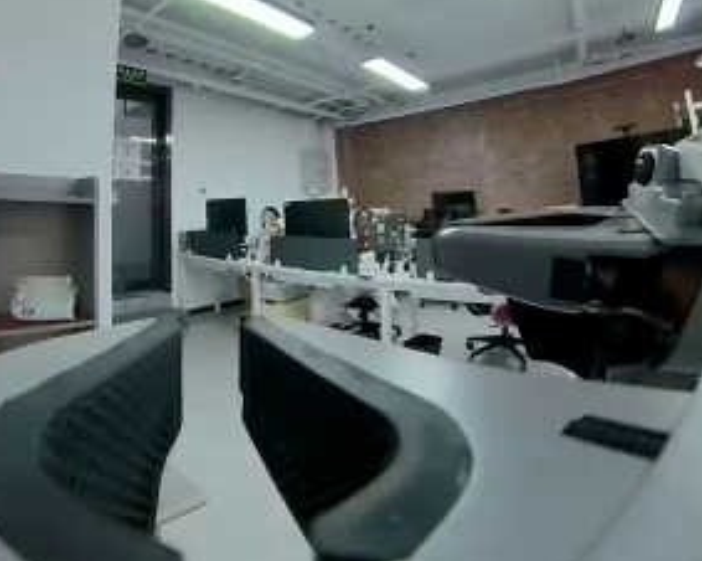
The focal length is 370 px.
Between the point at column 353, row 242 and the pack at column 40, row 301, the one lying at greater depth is the point at column 353, row 242.
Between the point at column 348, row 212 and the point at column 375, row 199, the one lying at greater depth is the point at column 375, row 199.
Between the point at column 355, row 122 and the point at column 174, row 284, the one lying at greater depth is the point at column 355, row 122.
